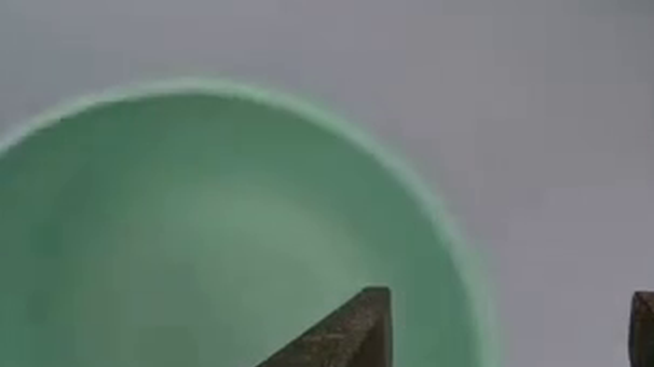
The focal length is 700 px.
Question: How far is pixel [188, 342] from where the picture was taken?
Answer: 23.9 centimetres

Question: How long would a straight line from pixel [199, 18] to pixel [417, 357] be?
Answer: 17.6 centimetres

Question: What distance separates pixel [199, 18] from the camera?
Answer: 30.2 centimetres

